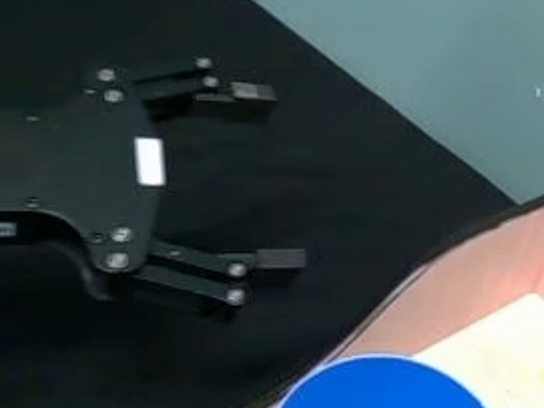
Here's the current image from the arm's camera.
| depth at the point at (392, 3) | 60.5 cm |
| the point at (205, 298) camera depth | 28.0 cm |
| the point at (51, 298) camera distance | 42.3 cm |
